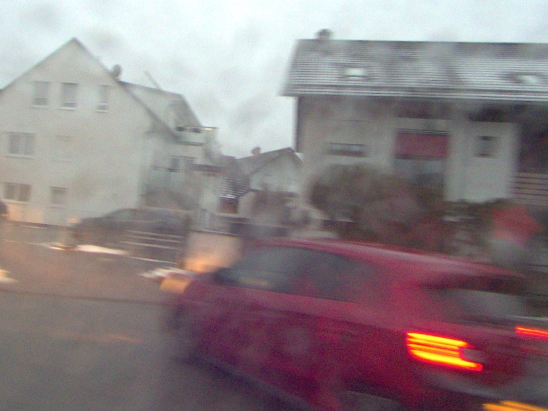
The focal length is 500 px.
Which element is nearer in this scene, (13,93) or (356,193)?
(356,193)

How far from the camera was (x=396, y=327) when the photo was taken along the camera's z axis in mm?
3339

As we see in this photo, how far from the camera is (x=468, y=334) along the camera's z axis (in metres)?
3.24

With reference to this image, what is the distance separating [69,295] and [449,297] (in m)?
7.07

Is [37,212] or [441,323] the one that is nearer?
[441,323]

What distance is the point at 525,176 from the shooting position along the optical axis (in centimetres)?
1902

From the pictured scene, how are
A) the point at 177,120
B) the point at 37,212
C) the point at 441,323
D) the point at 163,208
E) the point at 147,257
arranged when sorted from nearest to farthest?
the point at 441,323
the point at 147,257
the point at 37,212
the point at 163,208
the point at 177,120

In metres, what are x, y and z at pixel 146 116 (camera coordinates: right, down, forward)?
(-7.18, -4.85, 27.59)

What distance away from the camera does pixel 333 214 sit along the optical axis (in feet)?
45.0

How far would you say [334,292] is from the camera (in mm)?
4295

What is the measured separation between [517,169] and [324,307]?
19538mm

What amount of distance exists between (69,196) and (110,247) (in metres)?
11.8

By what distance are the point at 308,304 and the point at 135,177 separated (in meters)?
24.8

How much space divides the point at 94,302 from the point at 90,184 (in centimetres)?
2048

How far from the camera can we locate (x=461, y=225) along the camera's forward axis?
15.4 metres

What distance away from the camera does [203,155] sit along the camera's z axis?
103 ft

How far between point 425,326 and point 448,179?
16.7 meters

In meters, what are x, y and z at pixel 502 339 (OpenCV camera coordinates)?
(1.41, 0.81, 3.33)

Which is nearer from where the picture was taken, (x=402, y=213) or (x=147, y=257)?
(x=402, y=213)

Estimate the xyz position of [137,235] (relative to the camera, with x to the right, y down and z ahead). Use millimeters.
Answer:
(-4883, 1014, 17301)

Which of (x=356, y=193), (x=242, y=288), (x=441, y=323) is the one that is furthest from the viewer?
(x=356, y=193)

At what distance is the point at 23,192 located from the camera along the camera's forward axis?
31560 millimetres

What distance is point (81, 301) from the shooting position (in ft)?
26.9
